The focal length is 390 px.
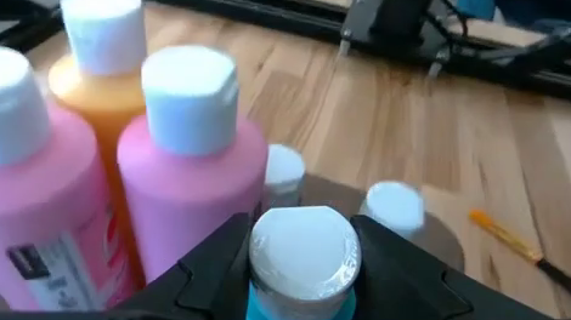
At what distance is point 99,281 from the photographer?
14.2 centimetres

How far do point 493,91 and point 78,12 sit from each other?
1.460ft

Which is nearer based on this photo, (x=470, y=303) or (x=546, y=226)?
(x=470, y=303)

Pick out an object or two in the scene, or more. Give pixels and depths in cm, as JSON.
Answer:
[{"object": "teal-and-black striped paint bottle", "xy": [292, 313], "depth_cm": 8.9}, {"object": "pink bottles", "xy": [182, 181], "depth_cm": 11.5}]

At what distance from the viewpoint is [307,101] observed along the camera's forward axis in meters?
0.395

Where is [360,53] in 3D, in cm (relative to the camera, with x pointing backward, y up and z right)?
(-47.7, 12.6, 8.8)

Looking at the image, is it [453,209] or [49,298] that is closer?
[49,298]

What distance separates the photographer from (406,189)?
0.176 meters

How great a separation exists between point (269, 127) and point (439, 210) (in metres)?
0.157

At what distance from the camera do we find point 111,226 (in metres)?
0.139

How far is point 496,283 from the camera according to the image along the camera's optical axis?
0.879ft

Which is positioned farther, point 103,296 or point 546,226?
point 546,226

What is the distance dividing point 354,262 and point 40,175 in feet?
0.292

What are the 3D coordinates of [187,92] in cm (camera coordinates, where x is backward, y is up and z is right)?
(-10.3, 1.8, -2.6)

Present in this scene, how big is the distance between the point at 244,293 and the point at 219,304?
2.7 centimetres

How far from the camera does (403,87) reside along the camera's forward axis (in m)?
0.434

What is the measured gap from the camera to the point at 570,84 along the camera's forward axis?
44.9cm

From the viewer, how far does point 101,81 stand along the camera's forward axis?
0.138 metres
